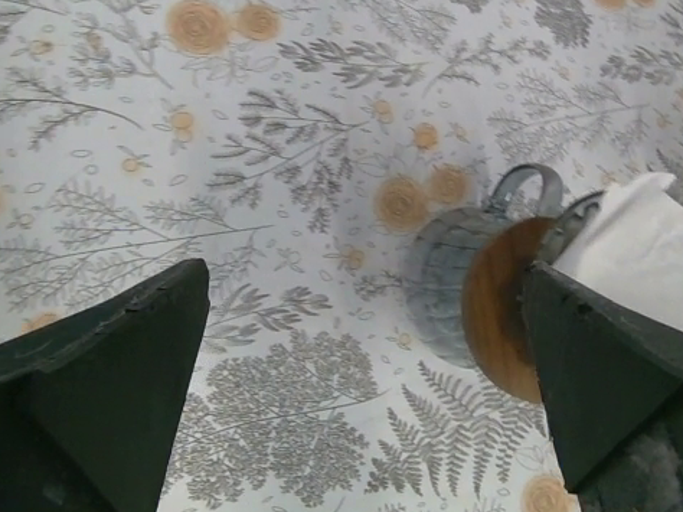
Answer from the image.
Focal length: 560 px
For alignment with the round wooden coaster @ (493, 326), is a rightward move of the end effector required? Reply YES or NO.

YES

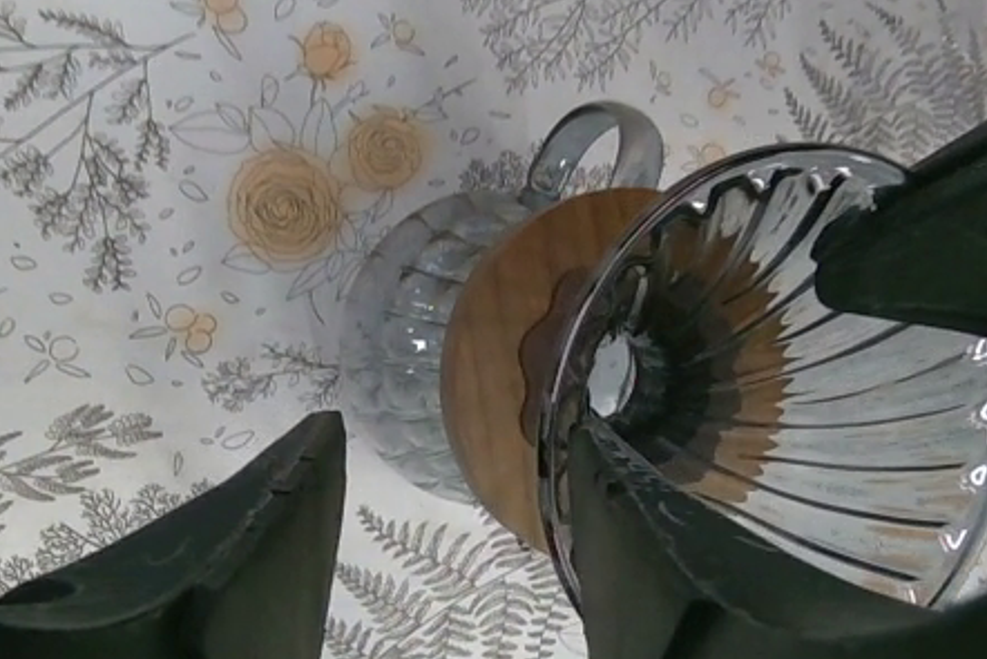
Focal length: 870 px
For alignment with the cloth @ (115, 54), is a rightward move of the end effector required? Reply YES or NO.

NO

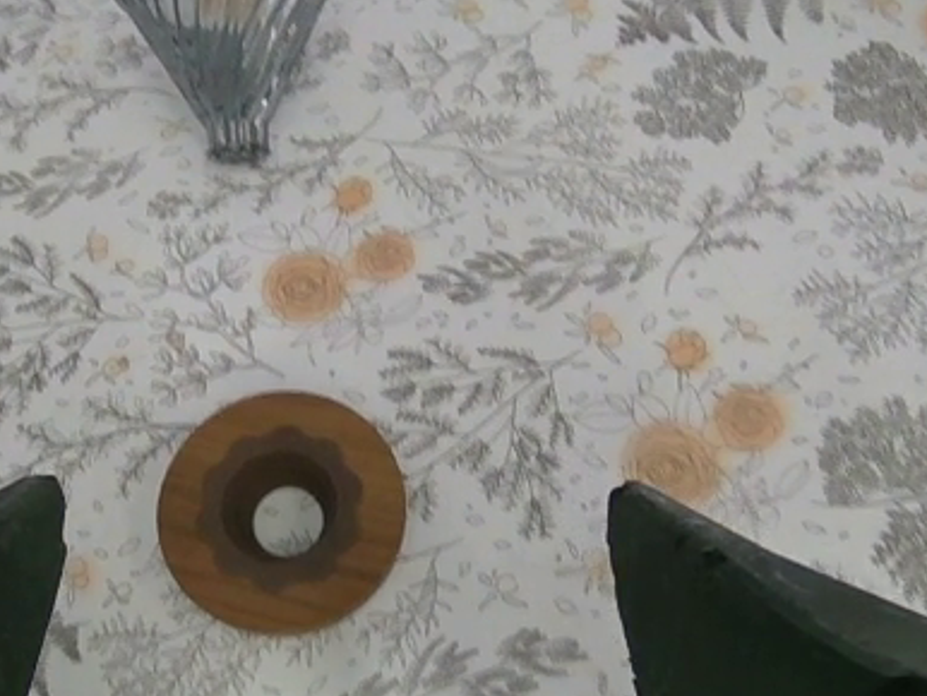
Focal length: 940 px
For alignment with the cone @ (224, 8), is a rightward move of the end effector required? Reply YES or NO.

NO

